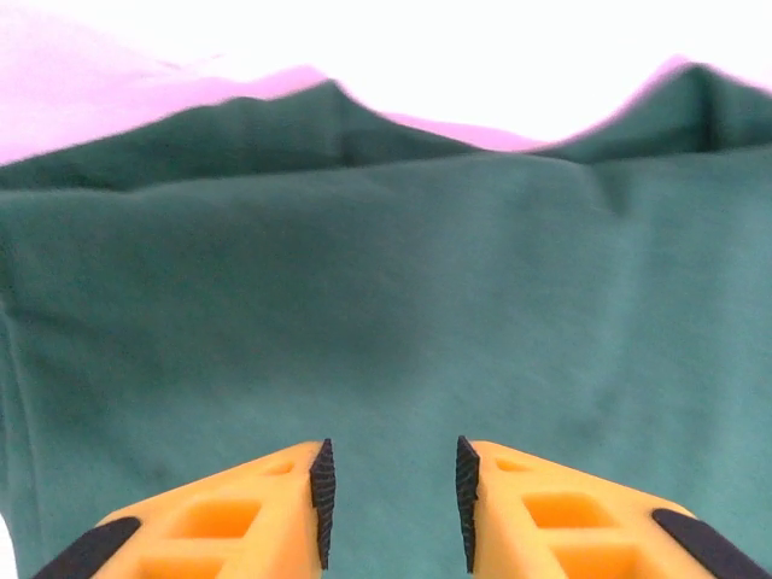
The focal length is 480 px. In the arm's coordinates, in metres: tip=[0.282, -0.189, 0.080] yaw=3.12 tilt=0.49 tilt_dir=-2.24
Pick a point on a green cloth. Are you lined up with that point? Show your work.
Green cloth: pixel (239, 280)
Where the gripper would land: (339, 393)
Offset right in the image ≈ -0.028 m
Offset up in the image ≈ 0.035 m
Image right, in the arm's axes = (cos(yaw), sin(yaw)) = (cos(3.12), sin(3.12)) = (-1.000, 0.022)
Image up, in the arm's axes = (-sin(yaw), cos(yaw)) = (-0.022, -1.000)
Move = offset right × image right + offset up × image up = -0.028 × (-1.000, 0.022) + 0.035 × (-0.022, -1.000) = (0.027, -0.036) m
Goal = tip + move = (0.282, -0.189) + (0.027, -0.036) = (0.309, -0.225) m
Distance to move = √(0.027² + (-0.036)²) = 0.045 m
Lined up (within 0.02 m)? 0.045 ≥ 0.02, so no
